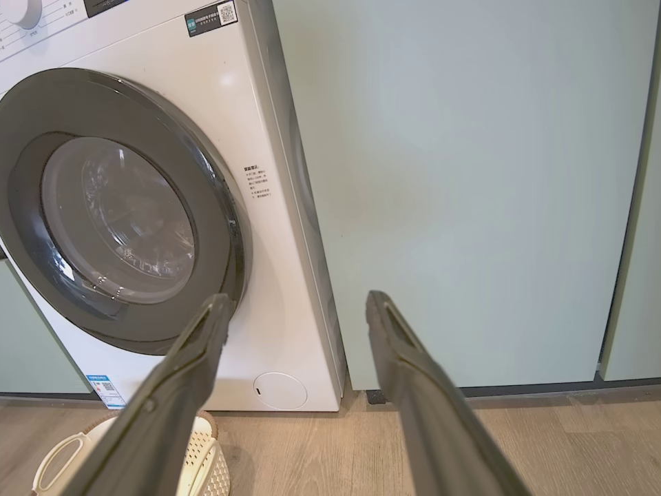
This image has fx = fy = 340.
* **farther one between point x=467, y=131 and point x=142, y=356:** Point x=142, y=356.
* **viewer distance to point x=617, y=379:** 611 mm.
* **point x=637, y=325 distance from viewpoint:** 557 mm.
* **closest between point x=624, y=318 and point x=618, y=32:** Point x=618, y=32.
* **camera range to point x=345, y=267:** 549 mm.
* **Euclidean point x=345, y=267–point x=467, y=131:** 257 mm.
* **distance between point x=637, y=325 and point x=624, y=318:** 26 mm.
